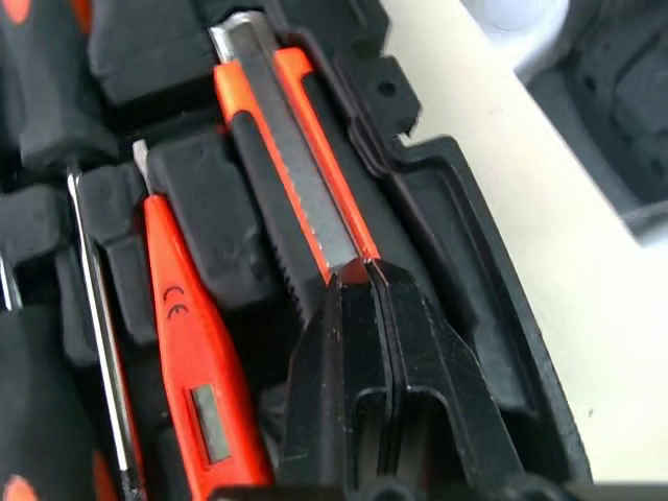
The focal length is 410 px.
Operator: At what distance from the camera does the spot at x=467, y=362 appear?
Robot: 6.4 centimeters.
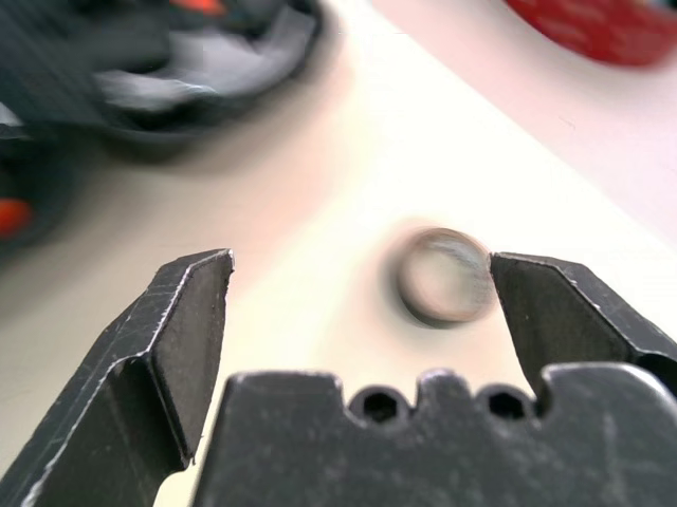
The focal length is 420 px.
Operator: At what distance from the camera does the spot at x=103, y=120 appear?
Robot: 17.2 centimeters.
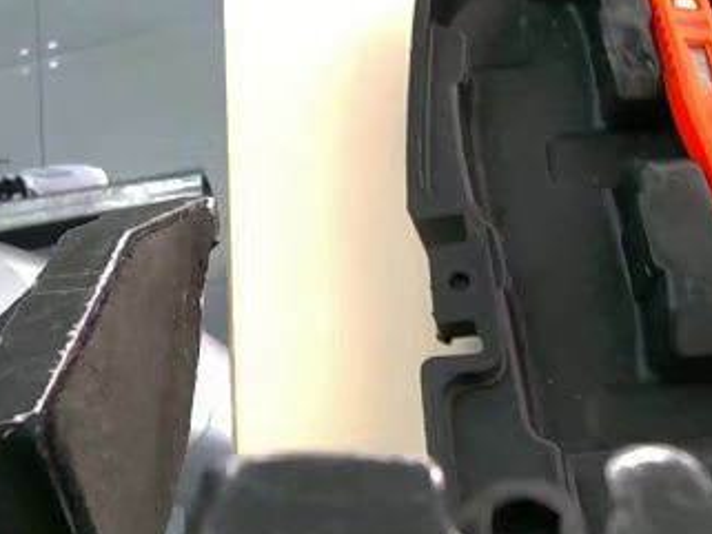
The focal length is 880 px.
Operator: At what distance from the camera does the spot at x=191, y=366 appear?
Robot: 9.5 centimeters.
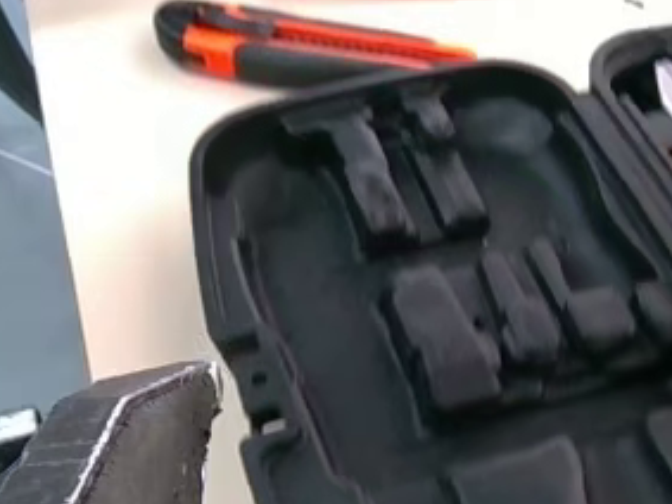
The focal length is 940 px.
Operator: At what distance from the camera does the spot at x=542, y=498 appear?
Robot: 23.3 centimeters.
